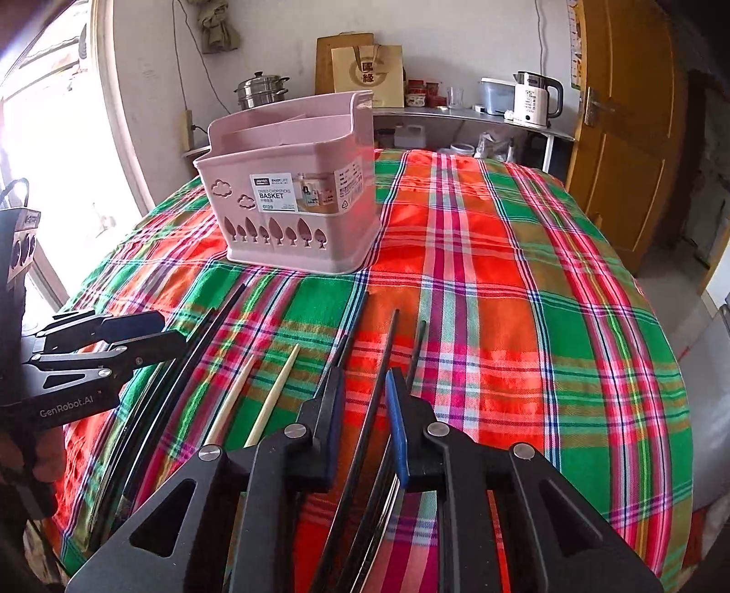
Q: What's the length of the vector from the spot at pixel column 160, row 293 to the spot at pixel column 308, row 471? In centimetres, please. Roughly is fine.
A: 27
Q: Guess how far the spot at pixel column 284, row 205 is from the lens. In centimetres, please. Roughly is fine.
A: 20
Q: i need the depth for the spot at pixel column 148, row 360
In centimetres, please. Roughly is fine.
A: 13
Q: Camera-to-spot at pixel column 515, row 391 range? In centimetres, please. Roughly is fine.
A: 14
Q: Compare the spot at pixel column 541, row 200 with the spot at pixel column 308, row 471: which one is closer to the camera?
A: spot at pixel column 308, row 471
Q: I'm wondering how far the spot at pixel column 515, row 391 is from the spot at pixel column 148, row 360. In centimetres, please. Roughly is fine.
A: 22
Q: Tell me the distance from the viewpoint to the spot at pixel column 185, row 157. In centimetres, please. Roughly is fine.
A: 112
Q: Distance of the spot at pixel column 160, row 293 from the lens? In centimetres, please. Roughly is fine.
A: 24
